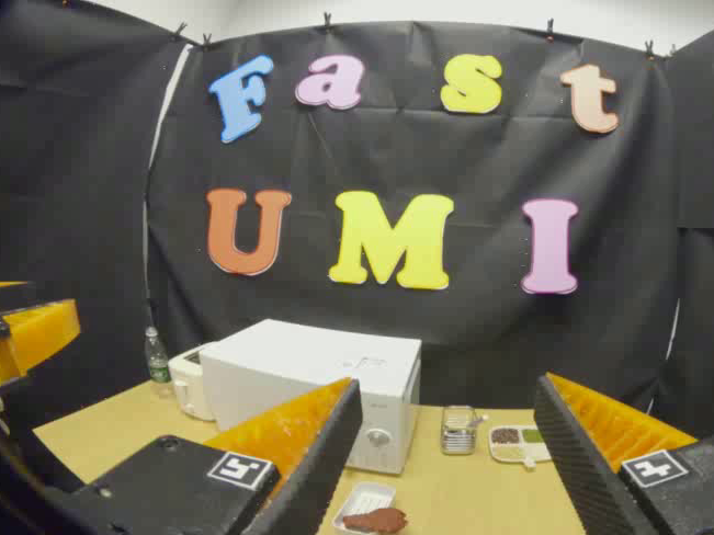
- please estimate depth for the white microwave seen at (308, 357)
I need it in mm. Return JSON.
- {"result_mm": 687}
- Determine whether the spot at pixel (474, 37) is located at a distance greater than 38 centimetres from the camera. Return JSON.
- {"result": true}
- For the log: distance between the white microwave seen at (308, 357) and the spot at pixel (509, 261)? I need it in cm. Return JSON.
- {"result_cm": 62.6}
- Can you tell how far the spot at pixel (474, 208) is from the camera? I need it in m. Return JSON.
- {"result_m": 0.959}
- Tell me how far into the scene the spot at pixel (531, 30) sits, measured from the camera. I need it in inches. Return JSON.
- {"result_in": 32.0}
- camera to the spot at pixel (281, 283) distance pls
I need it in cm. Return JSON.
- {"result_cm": 112.3}
